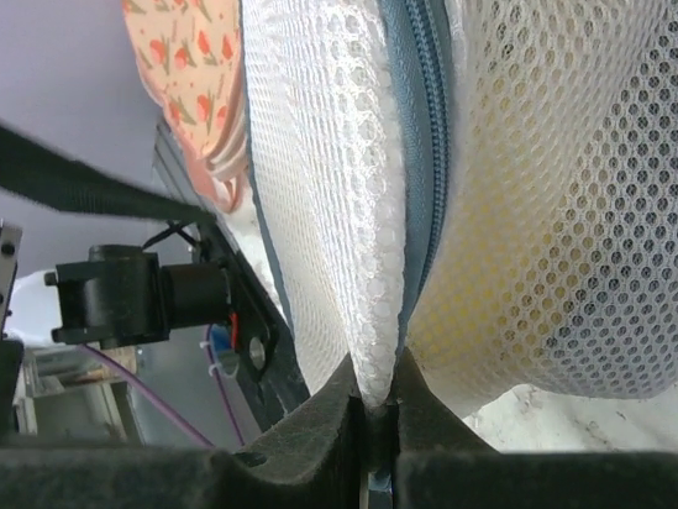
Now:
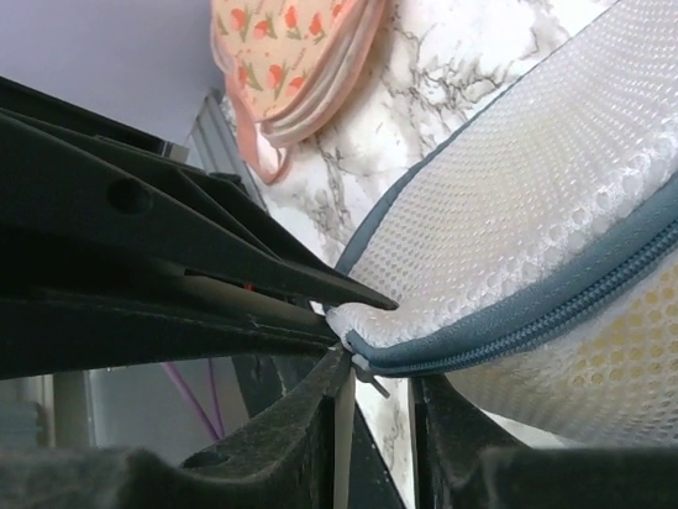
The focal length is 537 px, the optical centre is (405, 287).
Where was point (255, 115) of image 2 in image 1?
[195, 151]
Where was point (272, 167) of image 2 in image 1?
[227, 196]
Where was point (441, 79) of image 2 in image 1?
hidden
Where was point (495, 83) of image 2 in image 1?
hidden
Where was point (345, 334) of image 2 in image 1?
moved
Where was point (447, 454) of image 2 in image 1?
on the gripper
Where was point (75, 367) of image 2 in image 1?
moved
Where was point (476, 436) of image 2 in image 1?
on the gripper
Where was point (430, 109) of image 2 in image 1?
hidden
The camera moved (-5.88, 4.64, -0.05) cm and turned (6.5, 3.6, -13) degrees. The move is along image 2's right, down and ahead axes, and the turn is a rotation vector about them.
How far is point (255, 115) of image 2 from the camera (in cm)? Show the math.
Match in image 1: (195, 151)
Lens distortion: small
Without the rotation = (195, 151) rotated by (-6.5, -3.6, 13) degrees = (191, 164)
Parallax in x = 191 - 255 = -64 px
Pixels from centre = 191 - 405 = -214 px
Depth = (focal length * move right - pixels from centre * move ahead) / parallax = (537 * (-5.88) - (-214) * (-0.05)) / (-64) = (-3157.56 - 10.7) / (-64) = -3168.26 / (-64) = 49.5 cm
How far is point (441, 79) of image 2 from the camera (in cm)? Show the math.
Match in image 1: hidden, so can't triangulate
Depth ≈ 36.6 cm
